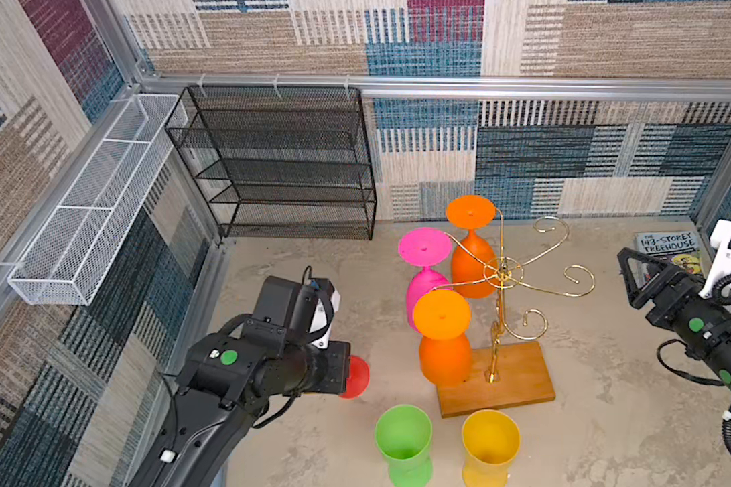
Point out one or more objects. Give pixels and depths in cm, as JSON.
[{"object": "green plastic wine glass", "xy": [404, 433], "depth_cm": 79.3}, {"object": "yellow plastic wine glass", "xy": [491, 438], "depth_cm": 79.2}, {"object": "black wire shelf", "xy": [271, 163], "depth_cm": 112.5}, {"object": "white mesh basket", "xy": [68, 256], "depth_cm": 72.0}]
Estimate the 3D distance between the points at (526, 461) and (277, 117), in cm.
81.9
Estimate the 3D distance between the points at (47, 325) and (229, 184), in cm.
49.4
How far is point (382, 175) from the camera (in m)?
1.165
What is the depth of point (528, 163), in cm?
115.5
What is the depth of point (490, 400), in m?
0.939
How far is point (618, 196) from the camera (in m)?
1.233
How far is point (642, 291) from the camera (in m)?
0.584
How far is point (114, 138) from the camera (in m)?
0.860
